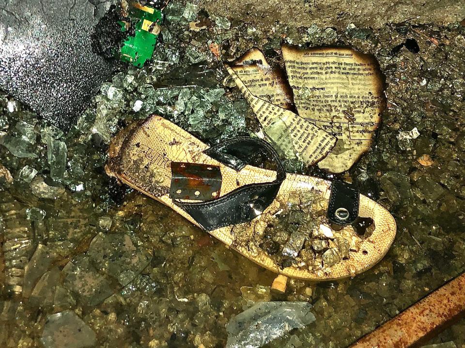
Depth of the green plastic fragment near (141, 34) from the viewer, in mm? 411 millimeters.
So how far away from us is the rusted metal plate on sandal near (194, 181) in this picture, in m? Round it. 0.39 meters.
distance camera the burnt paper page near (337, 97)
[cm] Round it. 41 centimeters.
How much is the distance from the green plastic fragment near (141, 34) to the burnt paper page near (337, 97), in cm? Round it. 18 centimeters.
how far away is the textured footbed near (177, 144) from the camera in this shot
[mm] 398 millimeters.
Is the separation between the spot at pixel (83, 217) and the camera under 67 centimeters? Yes.
